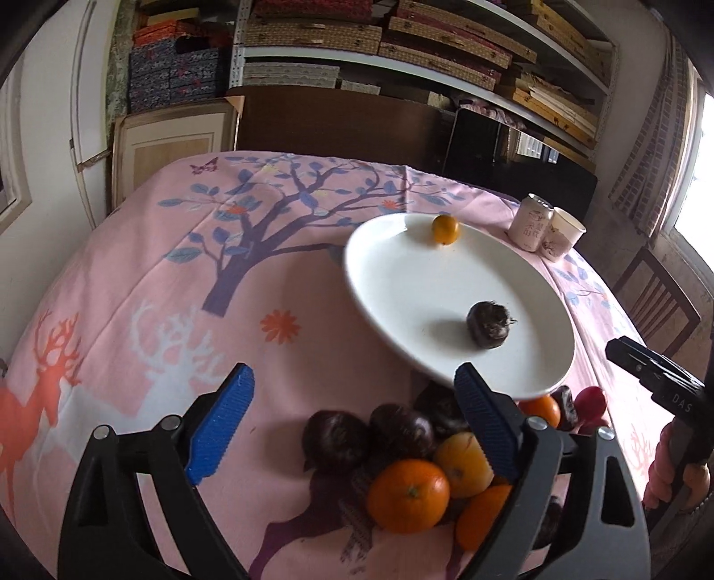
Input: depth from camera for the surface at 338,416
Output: 6.0 inches
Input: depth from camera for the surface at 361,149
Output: 40.2 inches
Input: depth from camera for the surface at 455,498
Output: 5.3 inches
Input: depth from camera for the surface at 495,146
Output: 36.8 inches
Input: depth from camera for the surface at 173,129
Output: 31.5 inches
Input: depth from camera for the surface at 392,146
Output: 40.0 inches
